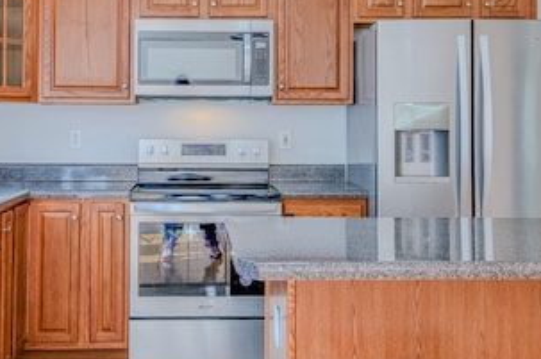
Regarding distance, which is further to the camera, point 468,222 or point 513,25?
point 513,25

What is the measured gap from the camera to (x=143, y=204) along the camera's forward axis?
3.04 meters

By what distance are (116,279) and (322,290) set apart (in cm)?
182

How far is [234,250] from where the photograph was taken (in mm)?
1498

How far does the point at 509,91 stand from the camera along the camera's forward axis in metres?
3.18

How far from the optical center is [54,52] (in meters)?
3.23

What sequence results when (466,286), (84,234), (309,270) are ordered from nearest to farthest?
(309,270) → (466,286) → (84,234)

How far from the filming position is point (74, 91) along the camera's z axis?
3.27 meters

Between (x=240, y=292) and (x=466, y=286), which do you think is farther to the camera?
(x=240, y=292)

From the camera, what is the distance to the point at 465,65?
313 centimetres

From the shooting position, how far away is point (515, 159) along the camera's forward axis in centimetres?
319

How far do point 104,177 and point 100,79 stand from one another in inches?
25.1

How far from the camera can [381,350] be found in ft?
5.30

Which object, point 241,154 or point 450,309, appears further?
point 241,154

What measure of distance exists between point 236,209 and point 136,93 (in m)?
0.84

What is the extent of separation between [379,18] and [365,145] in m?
0.70

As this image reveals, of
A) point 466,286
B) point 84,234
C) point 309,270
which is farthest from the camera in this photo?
point 84,234

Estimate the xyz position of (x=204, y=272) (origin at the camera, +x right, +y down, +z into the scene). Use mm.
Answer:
(-333, 453, 3108)

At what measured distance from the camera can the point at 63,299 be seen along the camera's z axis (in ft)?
10.2

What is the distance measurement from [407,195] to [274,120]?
95 centimetres

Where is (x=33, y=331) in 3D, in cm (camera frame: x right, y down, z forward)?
(-120, 76, 310)

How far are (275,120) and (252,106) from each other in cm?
16

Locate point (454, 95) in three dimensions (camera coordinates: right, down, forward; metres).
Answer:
(0.90, -0.42, 3.15)
